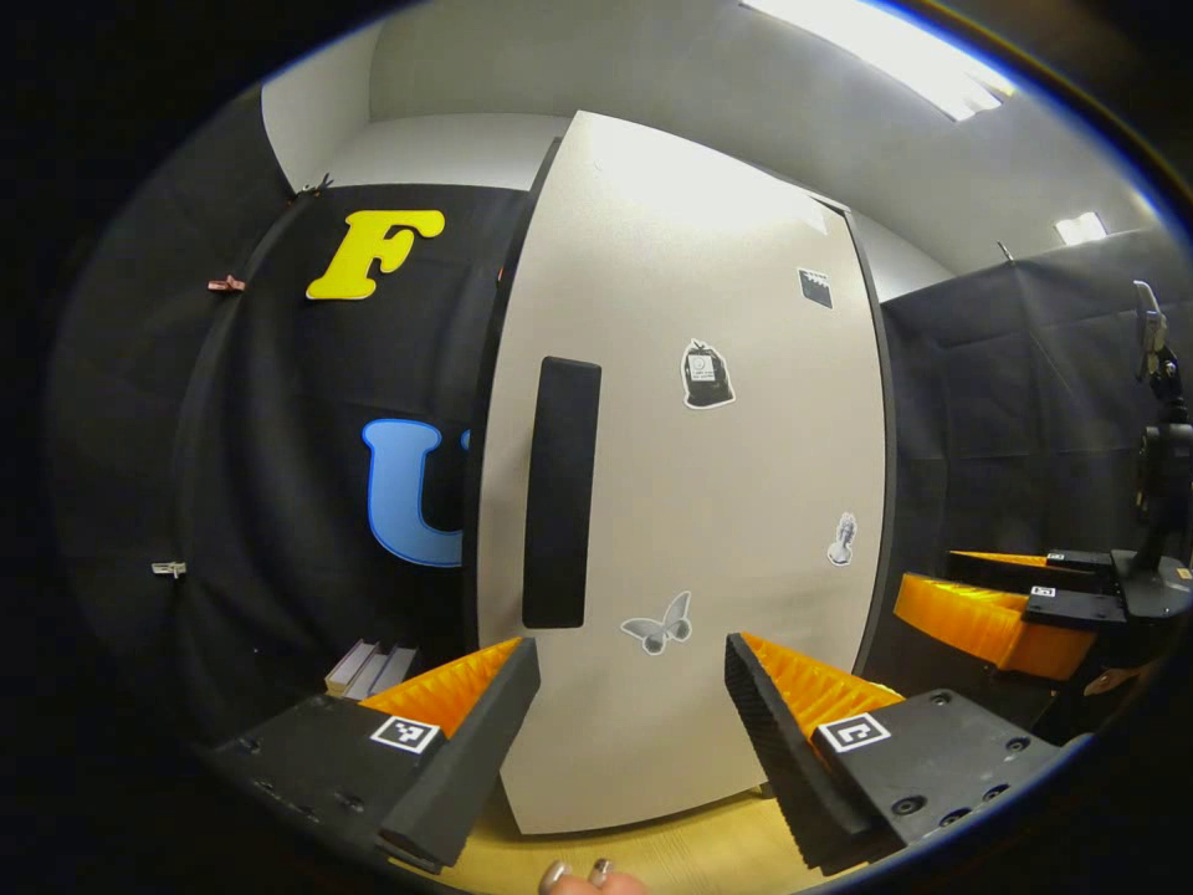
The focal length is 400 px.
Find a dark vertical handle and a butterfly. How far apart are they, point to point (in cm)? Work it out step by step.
Dark vertical handle: at (568, 377), depth ≈ 28.2 cm
Butterfly: at (674, 625), depth ≈ 27.7 cm
Offset in the image plane ≈ 22.7 cm
Depth offset = 28.2 - 27.7 = 0.5 cm
Total distance = √(offset in the image plane² + depth offset²) = √(22.7² + 0.5²) = 22.7 cm
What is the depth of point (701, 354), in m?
0.305
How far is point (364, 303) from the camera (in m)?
0.672
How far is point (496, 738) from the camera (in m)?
0.086
